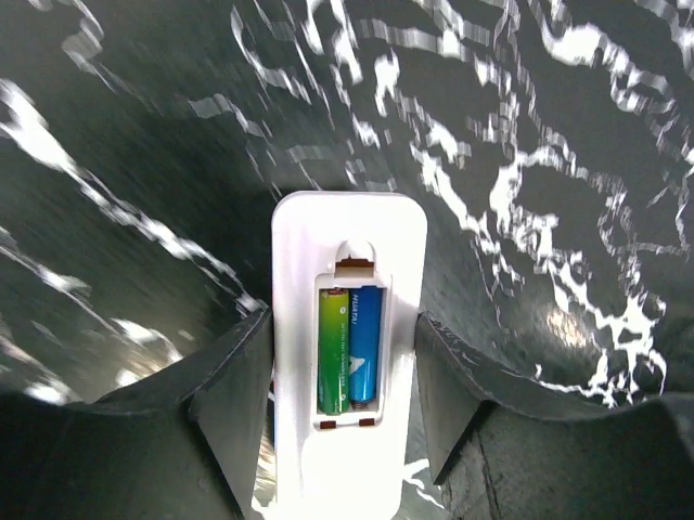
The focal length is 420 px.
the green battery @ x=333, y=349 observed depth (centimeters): 14.0
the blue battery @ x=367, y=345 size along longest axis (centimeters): 4.3
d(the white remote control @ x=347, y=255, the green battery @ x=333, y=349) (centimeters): 3.2
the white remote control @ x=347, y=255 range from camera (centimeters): 13.4
